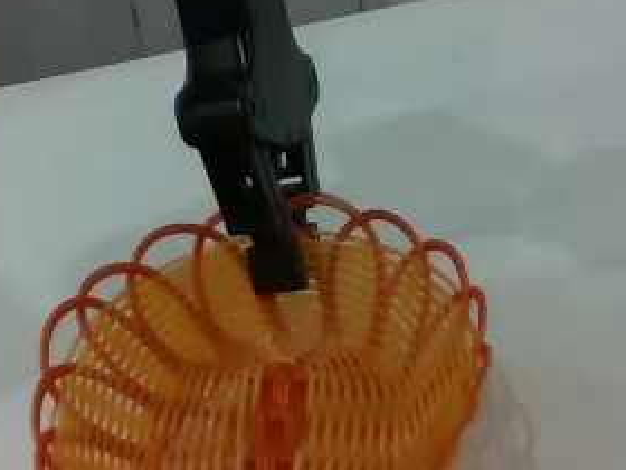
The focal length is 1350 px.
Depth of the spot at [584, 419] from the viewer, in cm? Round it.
about 46 cm
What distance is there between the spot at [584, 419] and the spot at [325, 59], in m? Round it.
about 0.35 m
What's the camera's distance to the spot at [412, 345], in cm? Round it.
about 45 cm
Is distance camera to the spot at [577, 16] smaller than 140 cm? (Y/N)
Y
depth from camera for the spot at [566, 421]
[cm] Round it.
about 46 cm
